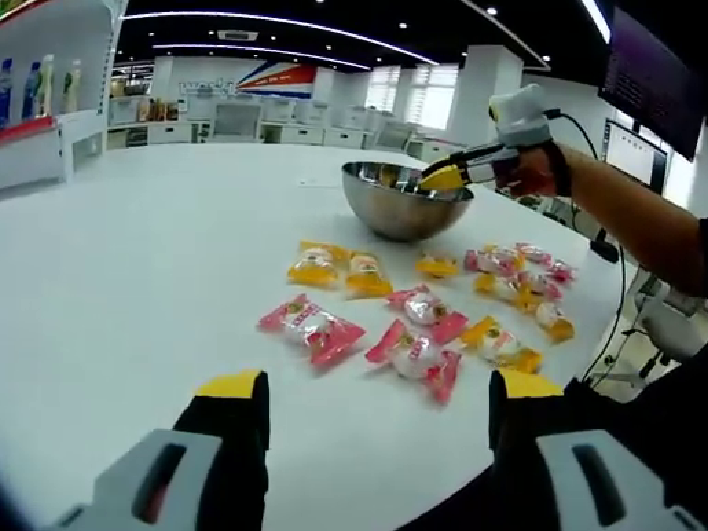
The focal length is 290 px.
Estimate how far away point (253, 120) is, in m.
2.070
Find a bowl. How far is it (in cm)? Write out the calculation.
Position in the image: (406, 213)
Endpoints: (346, 192), (460, 216)
Apparent size = √((460 − 346)² + (216 − 192)²) = 116 px
True size ≈ 15.4 cm
Depth = focal length × true size ÷ apparent size = 290 × 15.4 ÷ 116 = 38.5 cm
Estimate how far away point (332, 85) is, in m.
6.288
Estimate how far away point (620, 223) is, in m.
0.274
